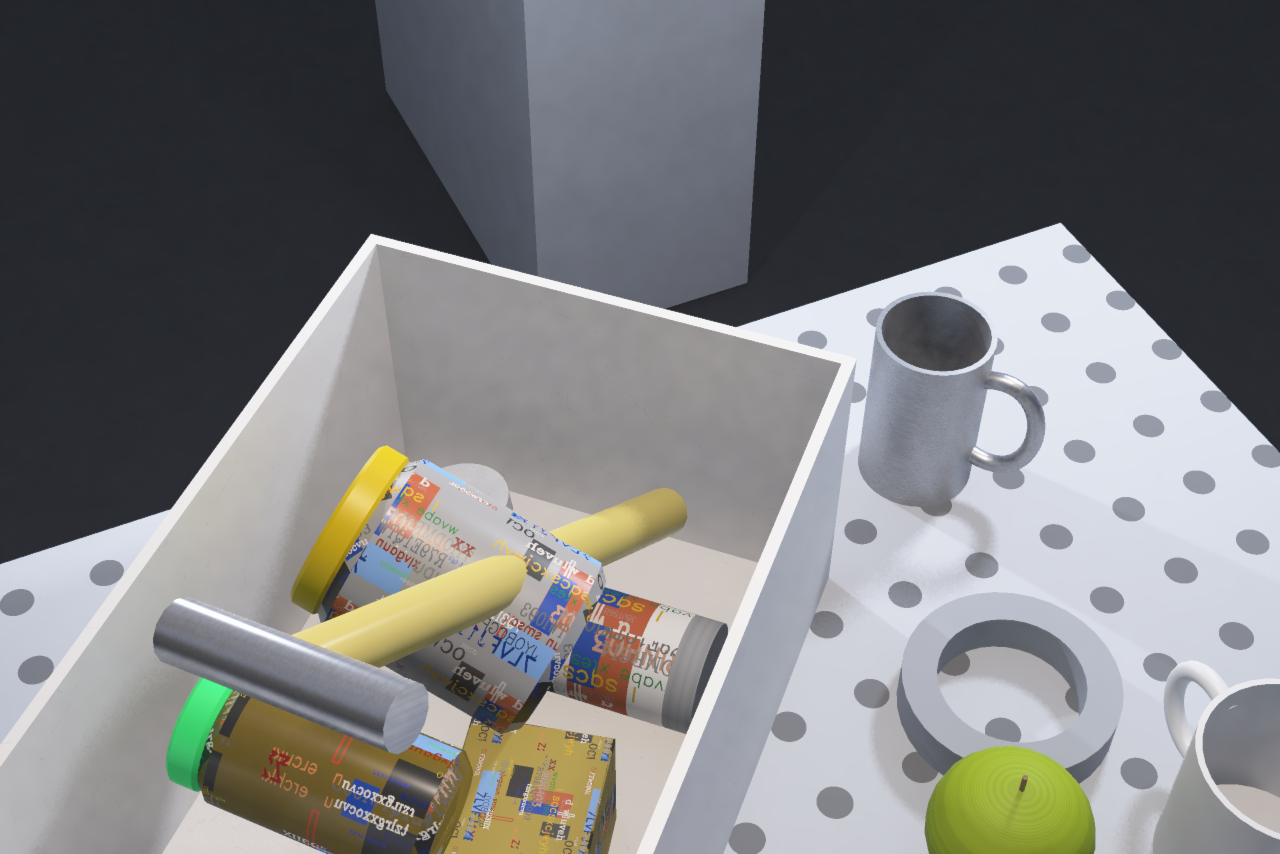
<question>Camera-to-jar @ (316, 777) range?
(A) 73.7 cm (B) 36.4 cm</question>
<answer>A</answer>
<question>What's the z-distance of the hammer @ (384, 632) from the camera?
(A) 44.5 cm (B) 169.9 cm (C) 69.5 cm (D) 108.7 cm</question>
<answer>C</answer>
<question>i need the depth for the mug @ (1231, 762)
(A) 176.4 cm (B) 87.7 cm</question>
<answer>B</answer>
<question>camera to the spot at pixel (554, 636) distance pls
(A) 77.4 cm (B) 44.1 cm (C) 238.3 cm (D) 135.8 cm</question>
<answer>A</answer>
<question>dist the mug @ (1231, 762) to the hammer @ (384, 632)?
(A) 43.8 cm (B) 23.2 cm (C) 82.9 cm</question>
<answer>A</answer>
<question>please estimate depth for the spot at pixel (404, 90)
(A) 260.1 cm (B) 152.8 cm</question>
<answer>A</answer>
<question>What's the distance to the spot at pixel (803, 569) from the camera position?
(A) 175.7 cm (B) 87.7 cm</question>
<answer>B</answer>
<question>More than 50 cm between the camera and the spot at pixel (179, 777)?
(A) No (B) Yes</question>
<answer>B</answer>
